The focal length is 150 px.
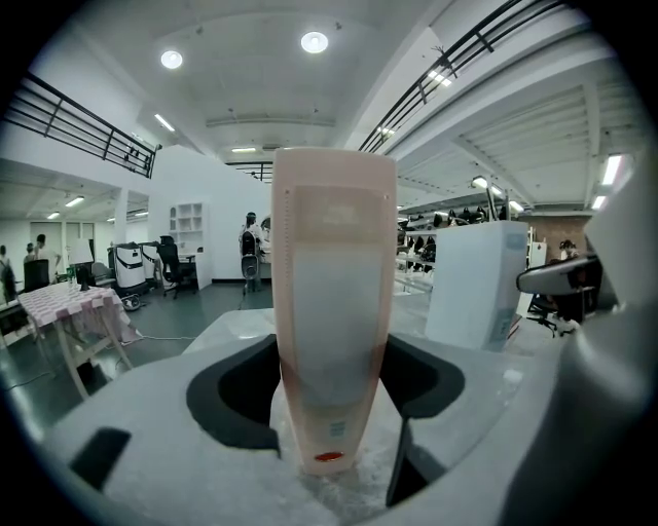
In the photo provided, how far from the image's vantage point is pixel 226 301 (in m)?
2.281

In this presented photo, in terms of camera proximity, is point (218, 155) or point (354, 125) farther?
point (218, 155)

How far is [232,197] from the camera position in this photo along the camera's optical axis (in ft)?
10.126

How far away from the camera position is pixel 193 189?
108.42 inches

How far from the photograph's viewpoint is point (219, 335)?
0.386m

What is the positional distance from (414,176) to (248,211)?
158.07 inches

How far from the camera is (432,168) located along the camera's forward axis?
107.12 inches

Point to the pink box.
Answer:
(333, 309)

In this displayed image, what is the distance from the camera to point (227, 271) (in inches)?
129.98

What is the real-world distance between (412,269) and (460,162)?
2470 millimetres

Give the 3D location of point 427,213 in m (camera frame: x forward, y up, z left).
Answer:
(2.567, 0.835, -1.846)

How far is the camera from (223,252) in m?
3.201

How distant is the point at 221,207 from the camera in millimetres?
3033

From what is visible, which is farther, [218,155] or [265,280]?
[218,155]

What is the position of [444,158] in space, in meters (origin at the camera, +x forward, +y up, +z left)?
(2.233, 1.877, -2.197)

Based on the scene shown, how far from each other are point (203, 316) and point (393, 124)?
4.754 metres

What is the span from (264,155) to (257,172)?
3311mm

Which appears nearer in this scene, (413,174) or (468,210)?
(468,210)
